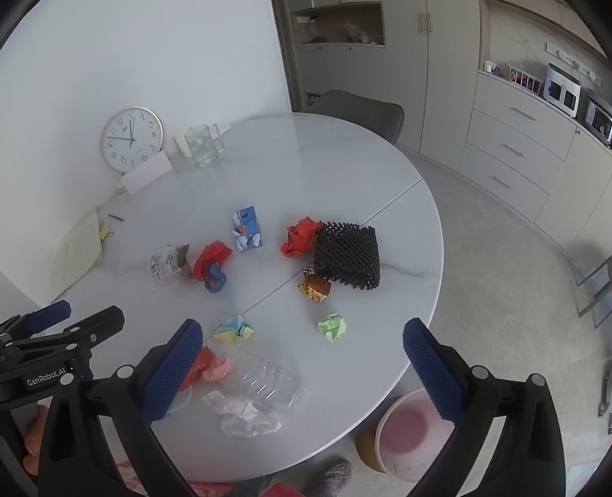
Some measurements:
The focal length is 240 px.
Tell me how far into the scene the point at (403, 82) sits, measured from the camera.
approx. 1.544 m
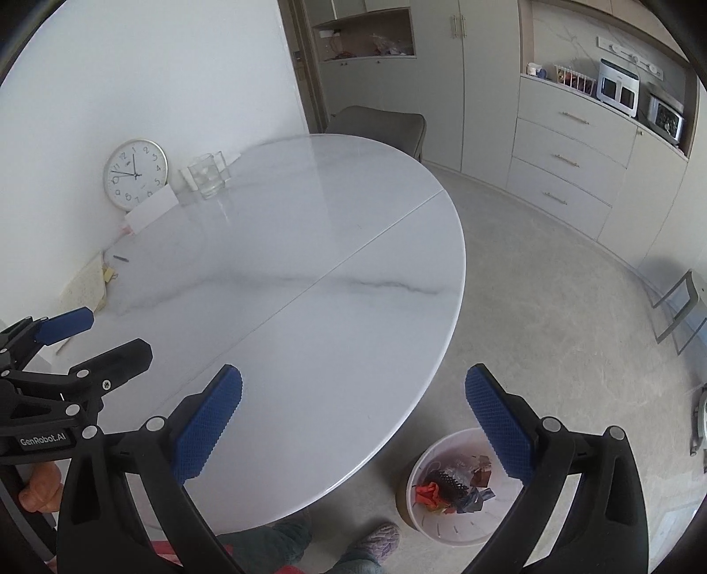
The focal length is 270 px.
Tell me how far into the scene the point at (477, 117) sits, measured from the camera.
approx. 1.474 m
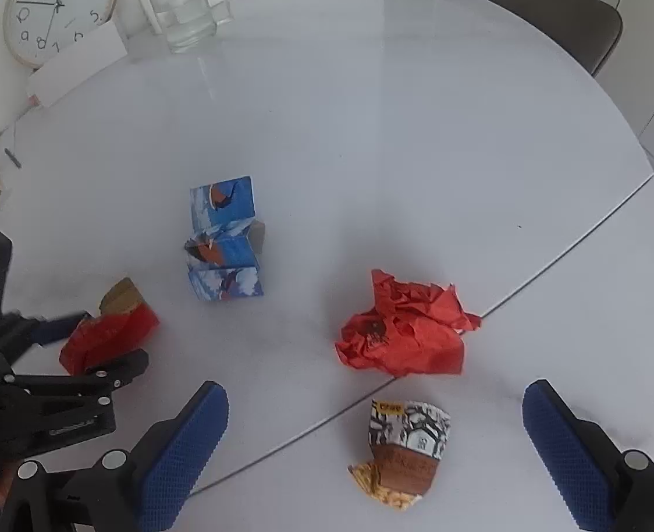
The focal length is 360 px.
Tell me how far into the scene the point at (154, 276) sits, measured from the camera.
approx. 0.272 m
